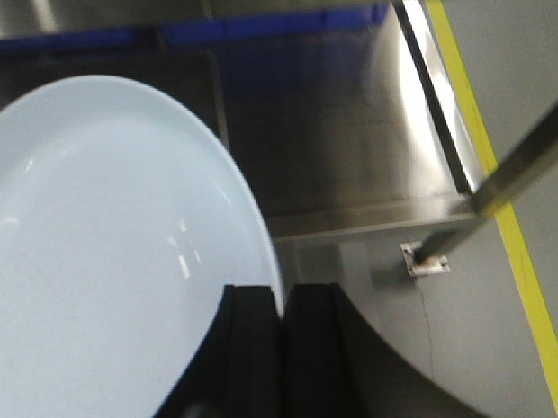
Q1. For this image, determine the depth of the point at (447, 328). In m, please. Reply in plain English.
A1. The camera is 1.05 meters from the point at (447, 328).

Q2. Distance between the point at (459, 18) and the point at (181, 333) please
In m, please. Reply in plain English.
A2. My estimate is 1.55 meters.

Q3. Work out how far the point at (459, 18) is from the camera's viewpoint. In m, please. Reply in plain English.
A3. Looks like 1.42 meters.

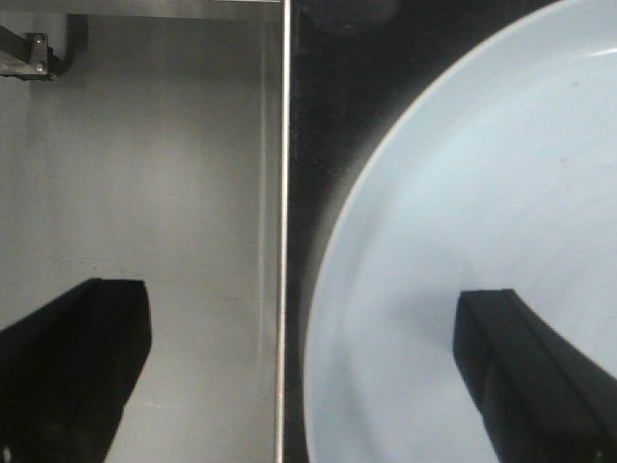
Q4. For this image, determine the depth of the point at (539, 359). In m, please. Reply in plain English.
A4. The camera is 0.10 meters from the point at (539, 359).

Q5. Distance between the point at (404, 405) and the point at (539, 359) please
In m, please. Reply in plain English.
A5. My estimate is 0.05 meters.

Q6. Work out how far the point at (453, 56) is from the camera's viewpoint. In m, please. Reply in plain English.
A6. Looks like 0.13 meters.

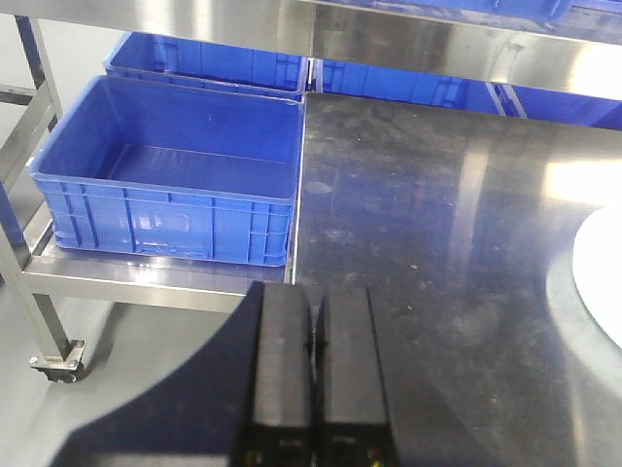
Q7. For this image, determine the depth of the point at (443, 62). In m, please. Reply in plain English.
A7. The camera is 0.52 meters from the point at (443, 62).

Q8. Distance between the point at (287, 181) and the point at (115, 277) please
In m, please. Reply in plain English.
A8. My estimate is 0.41 meters.

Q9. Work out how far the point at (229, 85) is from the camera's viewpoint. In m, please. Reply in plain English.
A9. Looks like 1.01 meters.

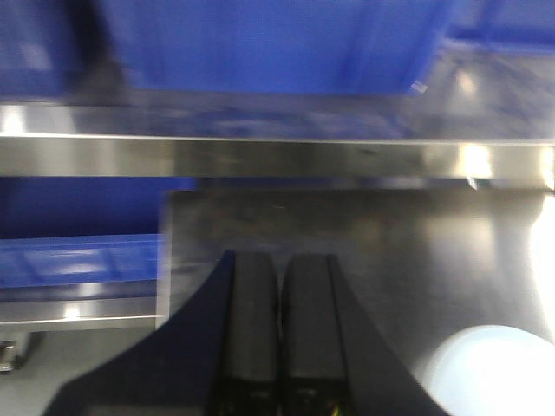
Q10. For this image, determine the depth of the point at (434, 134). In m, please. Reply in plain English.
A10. The camera is 0.44 meters from the point at (434, 134).

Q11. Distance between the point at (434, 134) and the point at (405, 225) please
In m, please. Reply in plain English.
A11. My estimate is 0.11 meters.

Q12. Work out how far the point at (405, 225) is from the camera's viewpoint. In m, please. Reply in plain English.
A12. Looks like 0.49 meters.

